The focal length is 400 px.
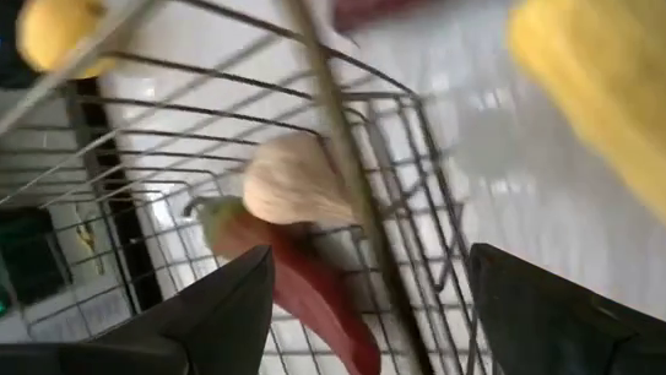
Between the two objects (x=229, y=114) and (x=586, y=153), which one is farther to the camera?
(x=229, y=114)

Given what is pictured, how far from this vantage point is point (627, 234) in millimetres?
154

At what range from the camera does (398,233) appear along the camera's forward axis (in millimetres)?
201

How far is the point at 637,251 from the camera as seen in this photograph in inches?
6.04

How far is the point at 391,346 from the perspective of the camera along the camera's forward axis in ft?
0.711

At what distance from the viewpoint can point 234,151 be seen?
9.67 inches

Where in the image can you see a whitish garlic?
(294,181)

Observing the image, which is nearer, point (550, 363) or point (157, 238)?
point (550, 363)

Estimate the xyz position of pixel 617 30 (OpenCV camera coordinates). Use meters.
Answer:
(0.079, -0.044, 0.110)

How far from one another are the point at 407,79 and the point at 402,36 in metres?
0.019

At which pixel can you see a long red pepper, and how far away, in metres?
(306, 292), 0.195 metres

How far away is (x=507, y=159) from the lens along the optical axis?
170 millimetres

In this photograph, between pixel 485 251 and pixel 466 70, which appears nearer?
pixel 485 251

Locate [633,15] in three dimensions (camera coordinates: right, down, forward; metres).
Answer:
(0.083, -0.048, 0.110)

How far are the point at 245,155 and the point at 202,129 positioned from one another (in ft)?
0.126

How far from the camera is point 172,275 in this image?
305mm

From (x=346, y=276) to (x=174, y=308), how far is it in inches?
6.25

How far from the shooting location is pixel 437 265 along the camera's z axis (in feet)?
0.639

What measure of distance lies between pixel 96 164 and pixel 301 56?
0.663 ft
